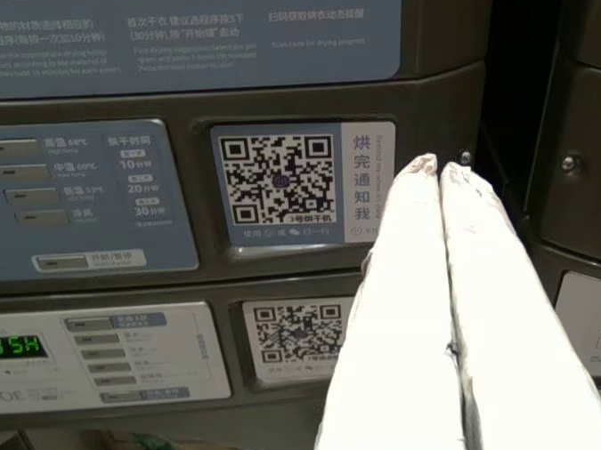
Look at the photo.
Q1. I need the width of the QR sticker seen at x=280, y=180.
A1. 6.1 centimeters

